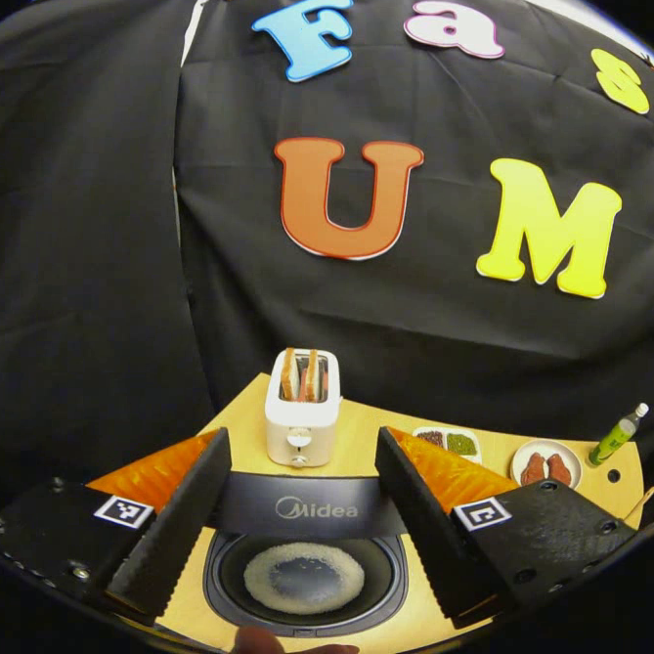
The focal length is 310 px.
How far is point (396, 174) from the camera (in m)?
0.551
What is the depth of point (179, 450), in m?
0.114
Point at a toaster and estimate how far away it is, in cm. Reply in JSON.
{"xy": [301, 418], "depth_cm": 41.0}
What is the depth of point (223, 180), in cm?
65.1
